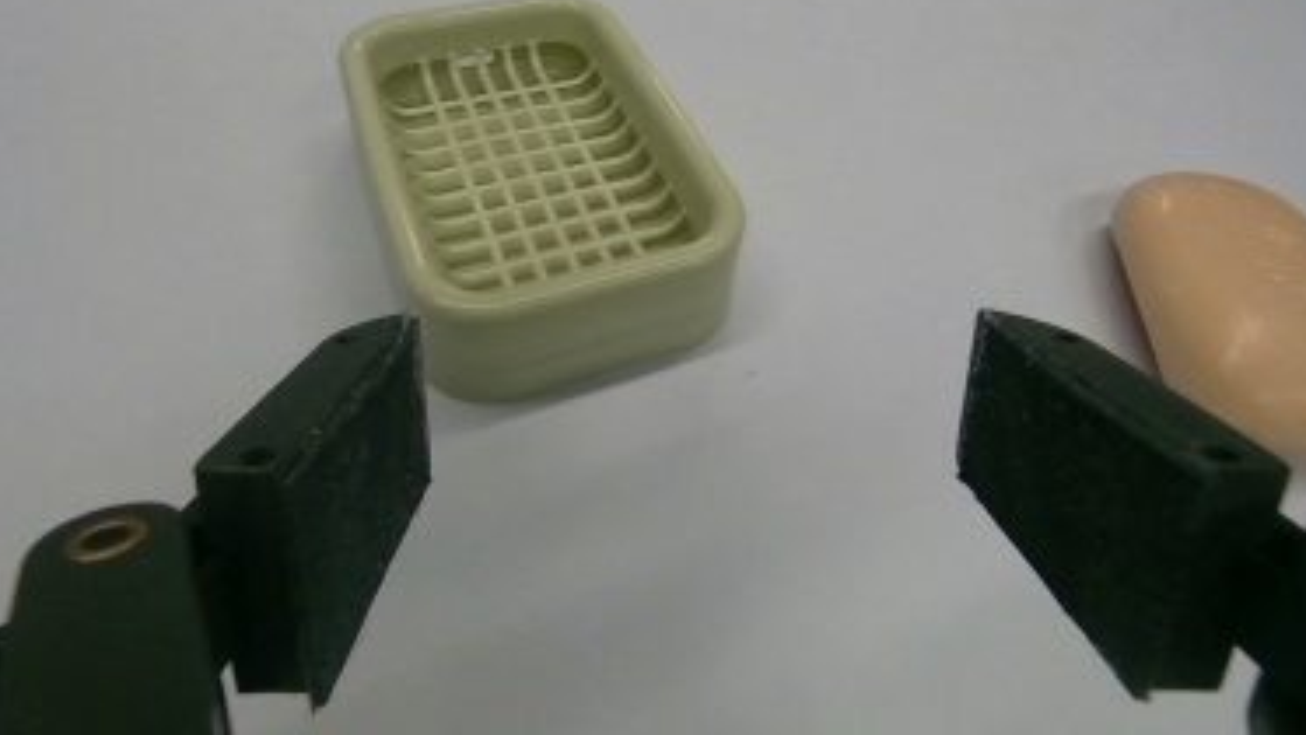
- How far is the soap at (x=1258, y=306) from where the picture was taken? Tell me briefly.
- Measured from the camera, the soap at (x=1258, y=306) is 18.7 cm away.
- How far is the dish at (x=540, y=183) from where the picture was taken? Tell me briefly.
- Measured from the camera, the dish at (x=540, y=183) is 21.0 cm away.
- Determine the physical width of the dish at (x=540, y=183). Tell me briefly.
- Width-wise, the dish at (x=540, y=183) comes in at 8.5 cm.
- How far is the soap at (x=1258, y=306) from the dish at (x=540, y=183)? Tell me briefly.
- The 3D distance between the soap at (x=1258, y=306) and the dish at (x=540, y=183) comes to 18.5 cm.
